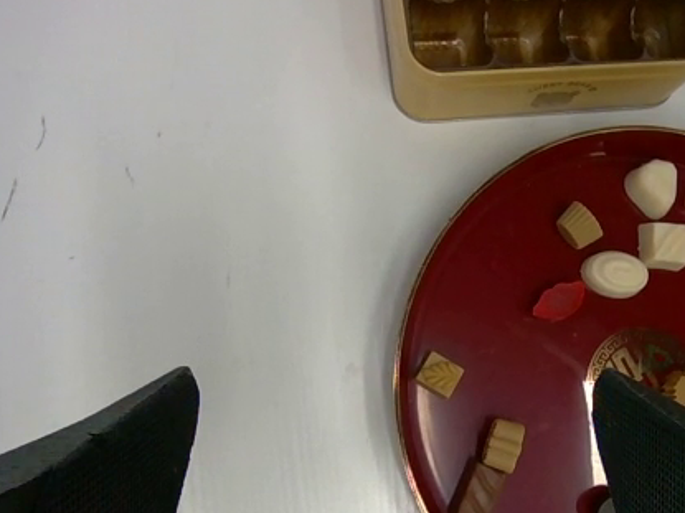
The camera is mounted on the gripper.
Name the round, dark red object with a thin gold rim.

A tray or plate

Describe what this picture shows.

Two dark gripper fingers reach over a white surface, where a dark red round tray holds small tan and white molded pieces beside a gold-coloured container with compartments.

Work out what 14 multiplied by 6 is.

14 multiplied by 6 is 84.

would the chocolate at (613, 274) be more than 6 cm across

no

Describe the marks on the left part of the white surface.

A few short, thin dark scratches

